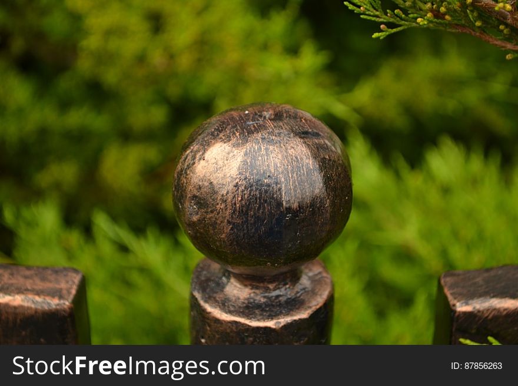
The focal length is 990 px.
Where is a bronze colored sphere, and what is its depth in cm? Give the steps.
Location: (263, 188)
Edge pixels: (173, 202), (349, 175)
Apparent size = √((349 - 173)² + (202 - 175)²) = 178 px
Real size ≈ 7.5 cm
Distance = focal length × real size / apparent size = 990 × 7.5 / 178 = 41.7 cm
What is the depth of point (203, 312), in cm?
45.4
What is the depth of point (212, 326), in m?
0.452
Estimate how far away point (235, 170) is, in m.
0.409
